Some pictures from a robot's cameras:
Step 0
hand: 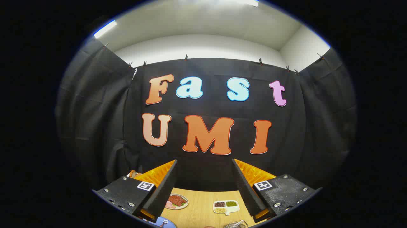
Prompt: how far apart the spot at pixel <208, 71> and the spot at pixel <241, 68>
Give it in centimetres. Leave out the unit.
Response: 28.1

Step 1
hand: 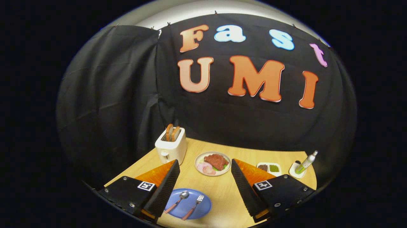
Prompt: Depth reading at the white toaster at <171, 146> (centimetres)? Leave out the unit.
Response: 44.1

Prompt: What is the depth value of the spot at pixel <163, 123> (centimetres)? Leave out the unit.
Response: 99.1

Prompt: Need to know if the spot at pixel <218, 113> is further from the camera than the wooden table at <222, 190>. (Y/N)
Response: Y

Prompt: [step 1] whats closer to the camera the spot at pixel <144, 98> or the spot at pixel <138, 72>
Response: spot at pixel <138, 72>

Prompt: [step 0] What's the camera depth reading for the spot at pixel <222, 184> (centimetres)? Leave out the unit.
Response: 63.0

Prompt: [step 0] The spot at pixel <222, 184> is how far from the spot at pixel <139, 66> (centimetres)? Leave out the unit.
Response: 165.4

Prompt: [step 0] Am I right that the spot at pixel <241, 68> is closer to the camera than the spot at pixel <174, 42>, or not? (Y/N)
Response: Y

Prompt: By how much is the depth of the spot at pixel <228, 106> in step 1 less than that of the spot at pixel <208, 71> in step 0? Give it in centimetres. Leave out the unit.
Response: 10.8

